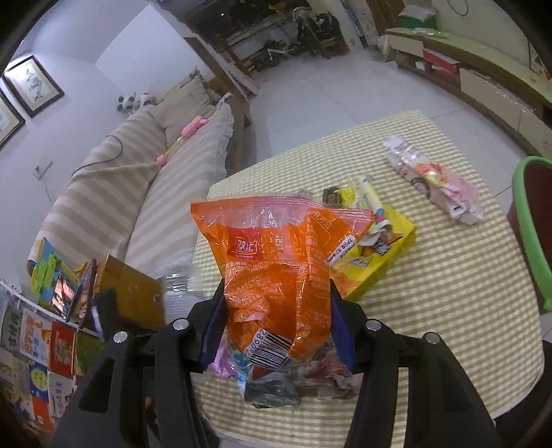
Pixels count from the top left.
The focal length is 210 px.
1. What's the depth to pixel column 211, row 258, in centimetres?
About 38.8 centimetres.
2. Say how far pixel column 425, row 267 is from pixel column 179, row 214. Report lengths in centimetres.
About 72.0 centimetres.
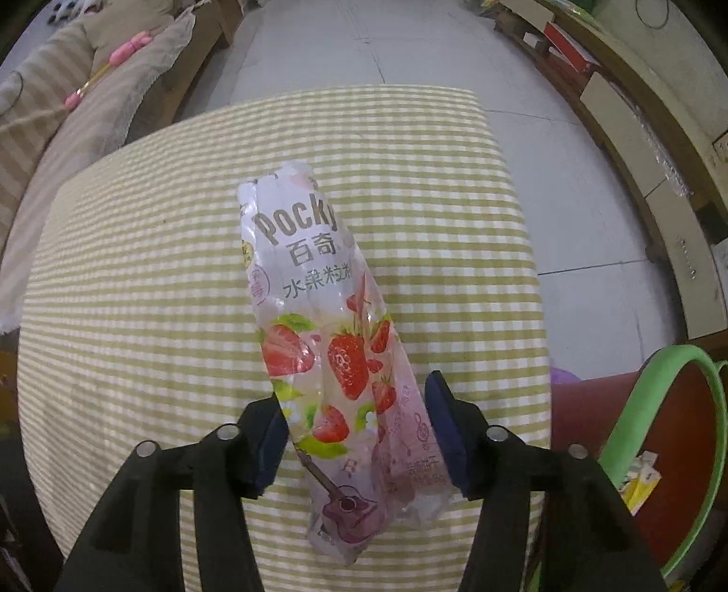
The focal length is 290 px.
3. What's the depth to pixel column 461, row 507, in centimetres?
About 9.9 centimetres.
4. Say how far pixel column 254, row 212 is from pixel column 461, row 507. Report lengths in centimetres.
About 14.5 centimetres.
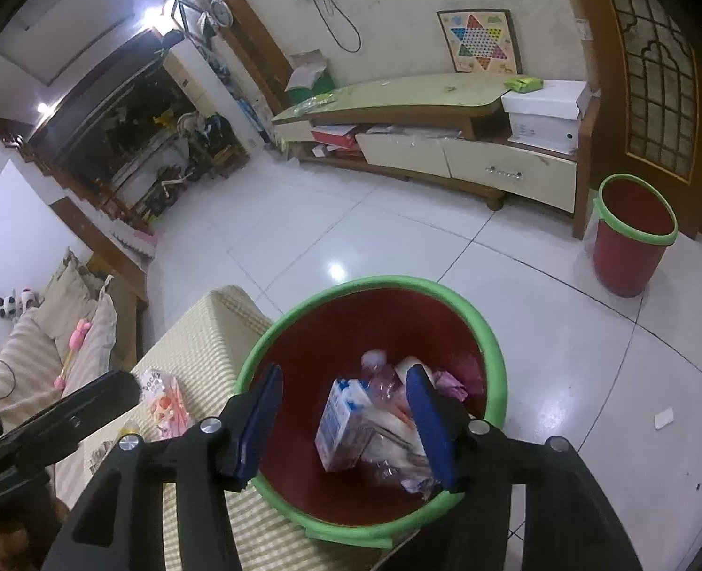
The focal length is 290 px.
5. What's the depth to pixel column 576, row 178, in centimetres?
About 59.0 centimetres.
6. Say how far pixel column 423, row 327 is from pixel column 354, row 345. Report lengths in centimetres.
About 9.3 centimetres.
